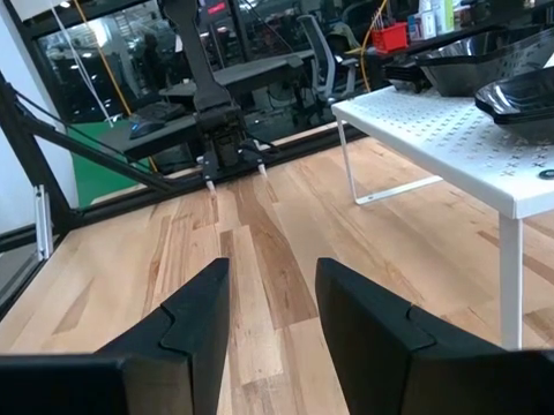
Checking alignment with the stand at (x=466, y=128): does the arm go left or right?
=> right
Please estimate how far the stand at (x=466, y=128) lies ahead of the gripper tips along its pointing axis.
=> 17.1cm
